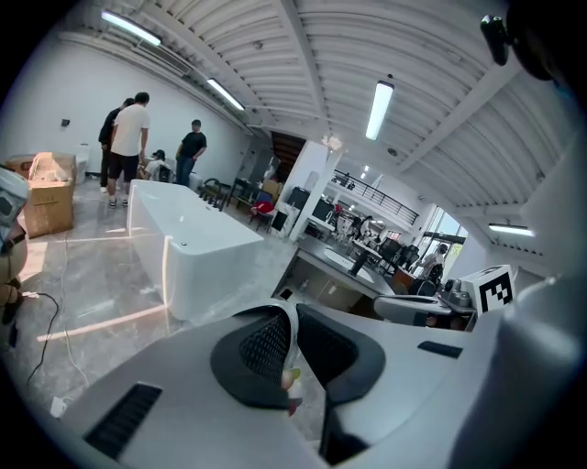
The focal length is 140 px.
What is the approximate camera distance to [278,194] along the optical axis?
3760mm

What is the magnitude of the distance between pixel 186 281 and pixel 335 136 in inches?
155.20

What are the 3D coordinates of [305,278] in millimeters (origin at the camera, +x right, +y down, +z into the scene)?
(131, 429, 1356)

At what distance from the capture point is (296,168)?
11.745ft

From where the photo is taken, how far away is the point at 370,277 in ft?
3.22

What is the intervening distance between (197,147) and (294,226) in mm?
2965

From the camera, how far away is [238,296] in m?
1.21

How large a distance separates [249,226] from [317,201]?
1759 mm

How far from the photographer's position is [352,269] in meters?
0.83

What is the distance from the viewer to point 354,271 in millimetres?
821

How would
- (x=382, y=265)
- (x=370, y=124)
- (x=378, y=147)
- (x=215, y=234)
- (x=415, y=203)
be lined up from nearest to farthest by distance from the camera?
(x=215, y=234) < (x=370, y=124) < (x=378, y=147) < (x=382, y=265) < (x=415, y=203)

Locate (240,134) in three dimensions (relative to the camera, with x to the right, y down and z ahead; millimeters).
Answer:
(-1853, -3654, 4120)

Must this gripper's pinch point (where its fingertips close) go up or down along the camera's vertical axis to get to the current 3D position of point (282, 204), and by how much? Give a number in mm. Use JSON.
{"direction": "up", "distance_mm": 786}

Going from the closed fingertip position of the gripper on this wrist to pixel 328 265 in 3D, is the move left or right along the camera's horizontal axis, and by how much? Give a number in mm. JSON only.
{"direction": "right", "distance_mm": 217}

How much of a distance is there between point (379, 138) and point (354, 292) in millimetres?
2830

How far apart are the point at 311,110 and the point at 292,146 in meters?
1.89

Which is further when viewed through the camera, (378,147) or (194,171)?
(194,171)

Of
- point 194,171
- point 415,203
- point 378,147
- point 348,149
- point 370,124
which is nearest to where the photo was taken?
point 370,124

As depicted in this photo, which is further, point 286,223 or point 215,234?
point 286,223

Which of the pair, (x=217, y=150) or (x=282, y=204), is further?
(x=217, y=150)

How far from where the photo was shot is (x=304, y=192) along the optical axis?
3.67 m

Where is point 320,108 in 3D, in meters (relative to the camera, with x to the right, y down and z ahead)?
(0.503, -2.327, 1.963)

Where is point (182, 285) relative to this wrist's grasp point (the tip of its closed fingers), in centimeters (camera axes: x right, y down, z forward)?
(-62.5, 22.1, 52.0)

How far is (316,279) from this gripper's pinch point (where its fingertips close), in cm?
129.6

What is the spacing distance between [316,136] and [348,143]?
0.81m

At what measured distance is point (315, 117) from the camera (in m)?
2.57

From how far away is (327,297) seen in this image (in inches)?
52.15
